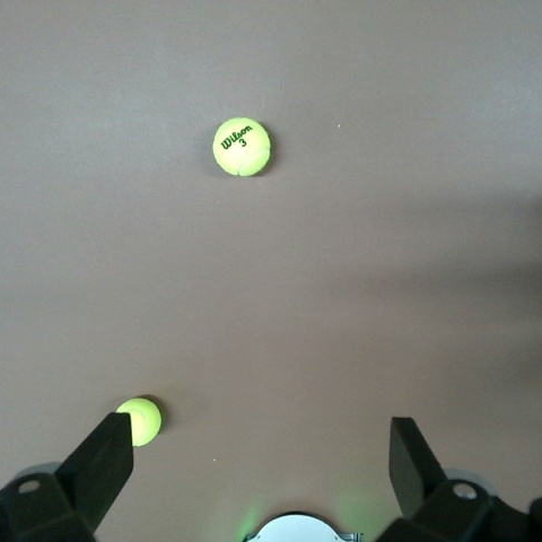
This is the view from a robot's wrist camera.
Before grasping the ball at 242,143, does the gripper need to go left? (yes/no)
Yes.
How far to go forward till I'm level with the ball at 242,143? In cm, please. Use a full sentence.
The forward distance from the fingertips along the approach axis to the ball at 242,143 is 36.3 cm.
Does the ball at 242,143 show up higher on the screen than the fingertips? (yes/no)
Yes.
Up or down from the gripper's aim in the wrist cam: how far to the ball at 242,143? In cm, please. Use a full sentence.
From the hand camera's perspective, the ball at 242,143 is offset from the gripper centerline by 18.5 cm up.
